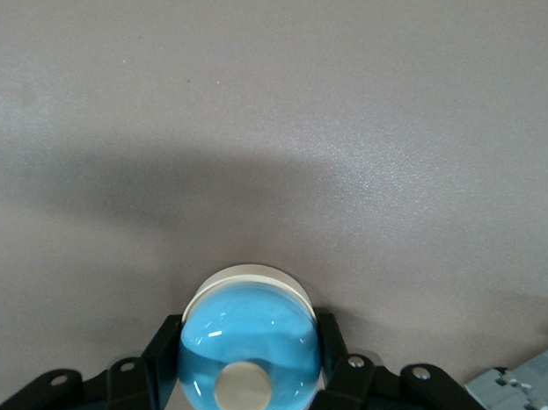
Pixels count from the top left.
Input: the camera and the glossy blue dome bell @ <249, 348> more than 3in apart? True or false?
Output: True.
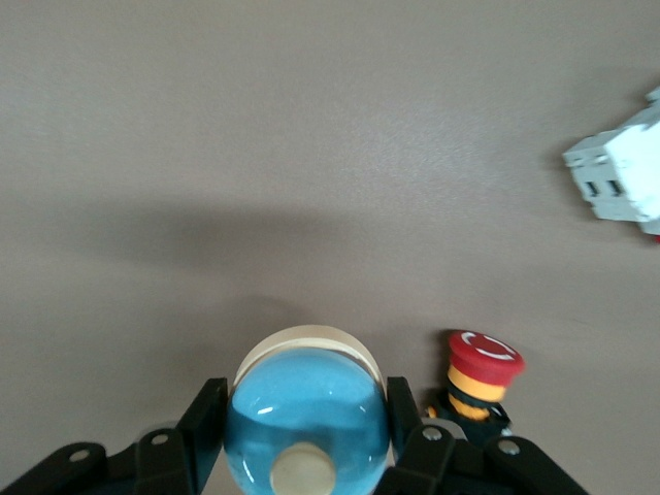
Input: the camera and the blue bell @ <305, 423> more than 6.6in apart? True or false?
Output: False.
